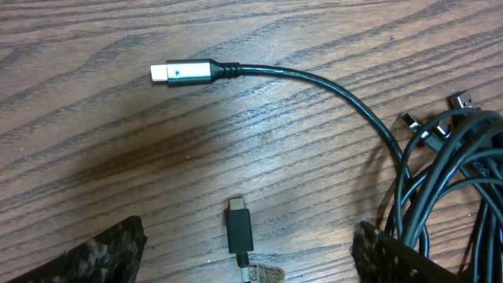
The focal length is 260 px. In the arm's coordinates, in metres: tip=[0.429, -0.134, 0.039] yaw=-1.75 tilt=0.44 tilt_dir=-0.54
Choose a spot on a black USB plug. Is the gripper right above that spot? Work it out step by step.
Black USB plug: at (240, 238)
Going straight down, the gripper lands at: (237, 201)
Error right in the image ≈ 0.000 m
Error up in the image ≈ -0.017 m
Image right, in the arm's axes = (cos(yaw), sin(yaw)) = (cos(-1.75), sin(-1.75)) = (-0.178, -0.984)
Image up, in the arm's axes = (-sin(yaw), cos(yaw)) = (0.984, -0.178)
Move = error right · image right + error up · image up = 0.000 · (-0.178, -0.984) + (-0.017) · (0.984, -0.178) = (-0.017, 0.003) m
New position = tip + move = (0.429, -0.134) + (-0.017, 0.003) = (0.412, -0.131) m
Distance to move = √((-0.017)² + 0.003²) = 0.017 m
Lined up (within 0.02 m)? 0.017 < 0.02, so yes
